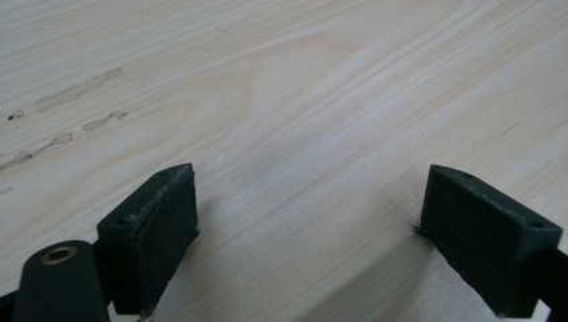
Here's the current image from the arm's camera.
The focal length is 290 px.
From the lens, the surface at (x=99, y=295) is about 1.9 inches away.
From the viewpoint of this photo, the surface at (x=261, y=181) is 4.5 inches away.
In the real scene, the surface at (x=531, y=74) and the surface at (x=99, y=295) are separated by 7.4 inches, point to point.
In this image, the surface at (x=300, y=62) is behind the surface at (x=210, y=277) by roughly 1.8 inches.
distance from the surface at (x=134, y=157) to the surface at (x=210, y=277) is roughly 2.3 inches
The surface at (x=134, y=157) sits 4.7 inches from the camera.
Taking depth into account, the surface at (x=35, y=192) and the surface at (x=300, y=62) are 5.0 inches apart.
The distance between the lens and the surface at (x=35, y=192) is 4.4 inches.
